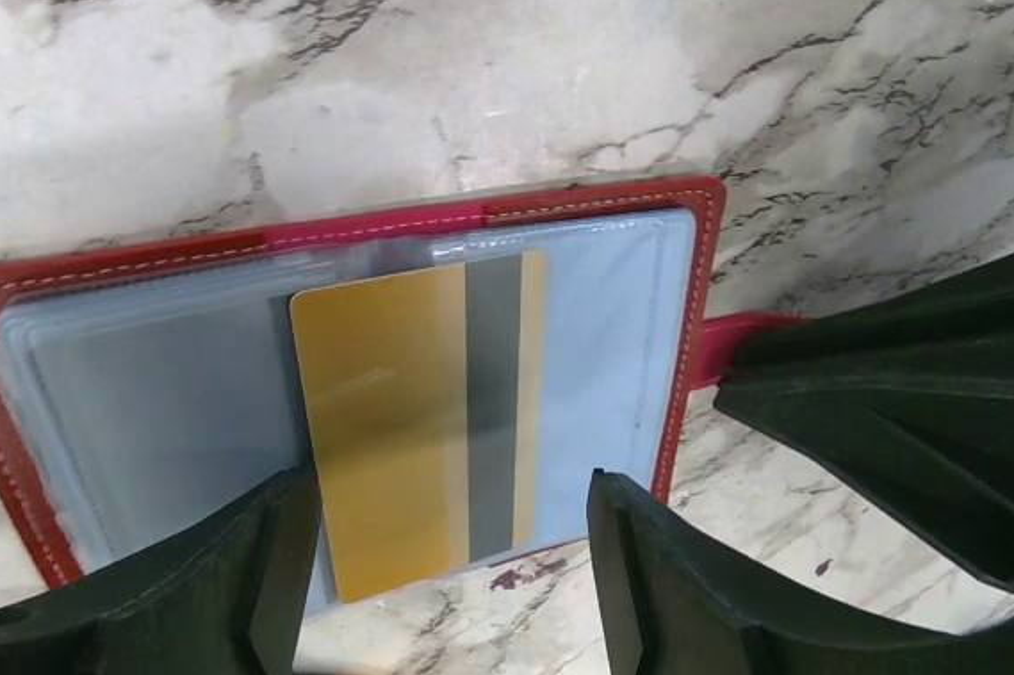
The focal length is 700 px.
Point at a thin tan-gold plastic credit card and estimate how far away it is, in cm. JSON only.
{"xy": [416, 426], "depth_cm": 15.5}
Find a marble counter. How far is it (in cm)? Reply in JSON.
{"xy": [442, 72], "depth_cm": 12.8}
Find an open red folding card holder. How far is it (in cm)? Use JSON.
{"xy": [139, 410], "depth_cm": 12.9}
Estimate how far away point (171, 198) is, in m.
0.123
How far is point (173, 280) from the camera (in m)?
0.125
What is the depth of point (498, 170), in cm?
14.2
